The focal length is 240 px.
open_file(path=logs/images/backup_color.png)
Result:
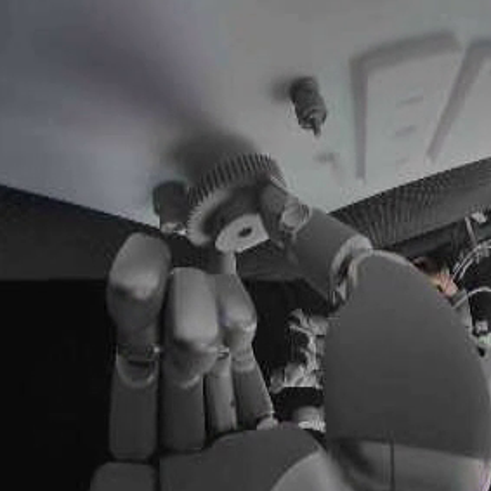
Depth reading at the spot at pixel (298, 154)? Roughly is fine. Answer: 15 centimetres
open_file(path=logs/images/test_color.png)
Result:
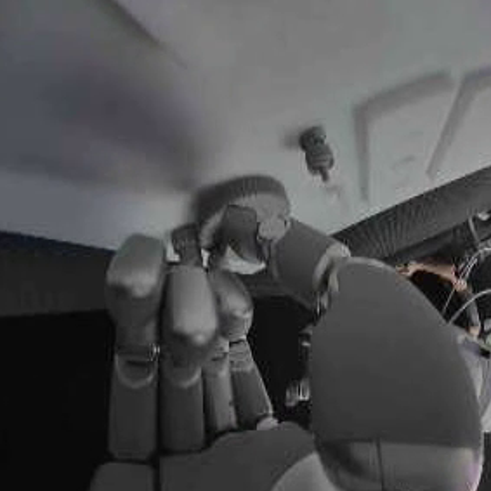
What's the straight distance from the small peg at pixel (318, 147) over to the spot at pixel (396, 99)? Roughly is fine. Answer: 4 centimetres
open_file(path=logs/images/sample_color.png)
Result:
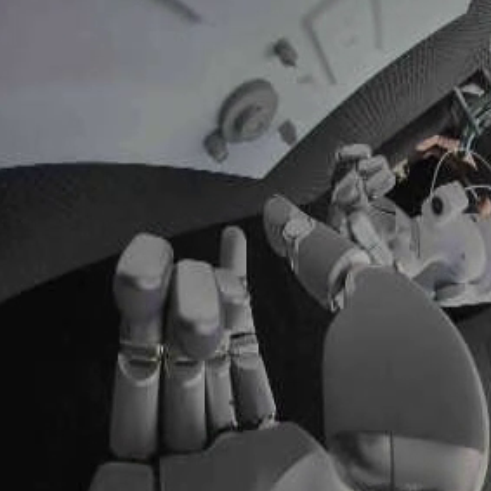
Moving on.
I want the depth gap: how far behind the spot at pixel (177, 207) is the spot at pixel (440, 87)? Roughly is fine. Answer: 8 centimetres
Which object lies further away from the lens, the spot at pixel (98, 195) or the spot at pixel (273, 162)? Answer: the spot at pixel (273, 162)
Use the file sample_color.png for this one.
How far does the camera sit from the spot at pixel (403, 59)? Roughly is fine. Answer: 26 centimetres
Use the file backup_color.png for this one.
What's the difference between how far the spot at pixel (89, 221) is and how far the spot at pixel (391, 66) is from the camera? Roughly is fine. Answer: 7 centimetres
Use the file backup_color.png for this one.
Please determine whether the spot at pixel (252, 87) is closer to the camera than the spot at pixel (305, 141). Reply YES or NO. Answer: YES
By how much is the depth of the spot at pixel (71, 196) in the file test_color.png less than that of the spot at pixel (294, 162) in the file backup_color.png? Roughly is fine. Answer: 6 centimetres
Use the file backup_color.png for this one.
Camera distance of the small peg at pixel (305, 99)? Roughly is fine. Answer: 9 centimetres
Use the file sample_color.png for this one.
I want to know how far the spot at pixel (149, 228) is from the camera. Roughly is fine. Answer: 31 centimetres
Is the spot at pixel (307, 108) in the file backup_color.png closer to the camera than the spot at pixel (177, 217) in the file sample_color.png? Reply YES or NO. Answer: YES
